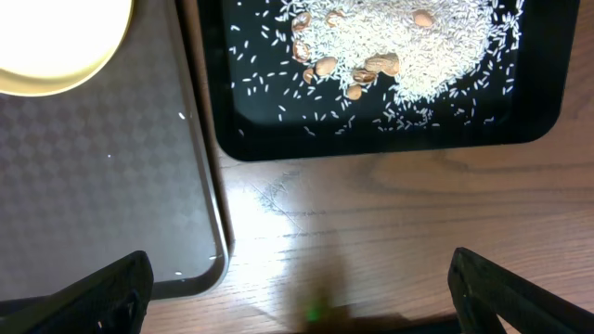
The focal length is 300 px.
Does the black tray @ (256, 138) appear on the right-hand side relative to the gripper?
no
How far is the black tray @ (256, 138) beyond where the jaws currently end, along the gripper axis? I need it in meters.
0.189 m
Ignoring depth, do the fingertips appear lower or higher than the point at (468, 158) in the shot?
lower
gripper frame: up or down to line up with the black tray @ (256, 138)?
down
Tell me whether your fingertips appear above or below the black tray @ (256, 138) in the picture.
below
